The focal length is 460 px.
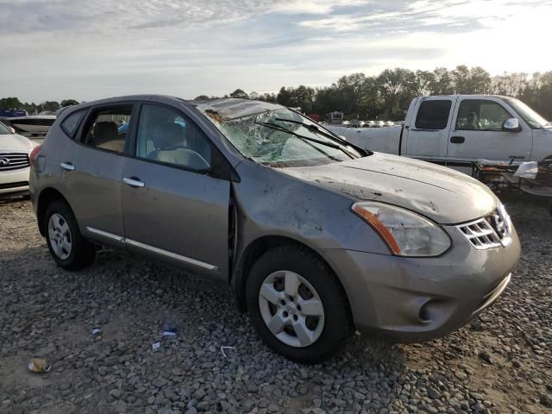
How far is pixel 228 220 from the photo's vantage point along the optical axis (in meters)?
3.11

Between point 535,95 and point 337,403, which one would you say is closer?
point 337,403

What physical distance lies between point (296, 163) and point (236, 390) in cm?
159

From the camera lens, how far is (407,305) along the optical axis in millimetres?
2535

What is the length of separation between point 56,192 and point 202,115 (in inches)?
79.6

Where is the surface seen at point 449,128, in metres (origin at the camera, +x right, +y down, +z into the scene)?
(3.01, -1.37, 7.98)

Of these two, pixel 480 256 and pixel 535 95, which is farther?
pixel 535 95

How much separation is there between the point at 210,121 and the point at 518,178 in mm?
4679

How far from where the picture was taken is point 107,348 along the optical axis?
3174mm

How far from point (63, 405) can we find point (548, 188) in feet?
20.2

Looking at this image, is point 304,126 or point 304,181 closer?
point 304,181

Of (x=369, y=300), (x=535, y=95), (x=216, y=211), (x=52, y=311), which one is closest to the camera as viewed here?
(x=369, y=300)

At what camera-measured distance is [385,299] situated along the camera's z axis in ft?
8.39

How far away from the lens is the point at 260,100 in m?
4.50

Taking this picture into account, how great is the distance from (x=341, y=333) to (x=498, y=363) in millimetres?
1152

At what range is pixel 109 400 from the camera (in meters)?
2.63

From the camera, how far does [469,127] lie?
785 centimetres

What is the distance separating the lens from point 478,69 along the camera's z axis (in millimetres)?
67125

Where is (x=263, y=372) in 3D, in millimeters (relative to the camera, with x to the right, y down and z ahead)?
(-78, 1033, 2875)

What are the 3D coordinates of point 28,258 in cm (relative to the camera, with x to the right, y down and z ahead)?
(-272, 56, 506)

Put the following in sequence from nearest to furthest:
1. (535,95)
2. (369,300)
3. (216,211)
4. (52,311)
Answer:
1. (369,300)
2. (216,211)
3. (52,311)
4. (535,95)

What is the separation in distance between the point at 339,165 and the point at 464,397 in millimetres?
1755

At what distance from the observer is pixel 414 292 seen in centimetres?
251
